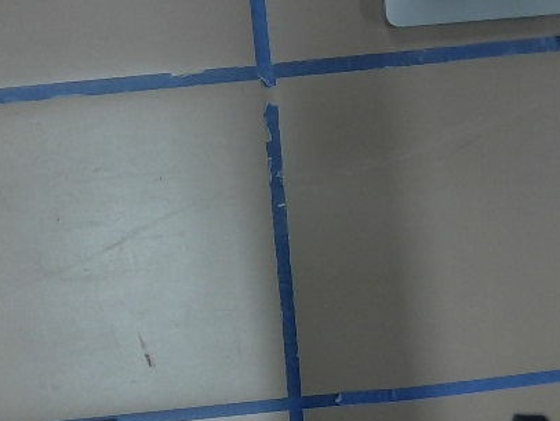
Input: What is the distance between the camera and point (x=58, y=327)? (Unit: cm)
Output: Depth: 45.3 centimeters.
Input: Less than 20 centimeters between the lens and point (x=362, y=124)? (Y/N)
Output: N
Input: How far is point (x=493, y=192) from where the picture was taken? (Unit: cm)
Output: 45.1 centimeters, roughly.
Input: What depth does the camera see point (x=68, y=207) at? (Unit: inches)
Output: 17.2 inches from the camera.
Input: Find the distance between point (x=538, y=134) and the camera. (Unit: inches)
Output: Roughly 17.5 inches from the viewpoint.
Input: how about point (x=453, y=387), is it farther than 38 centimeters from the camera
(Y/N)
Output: Y
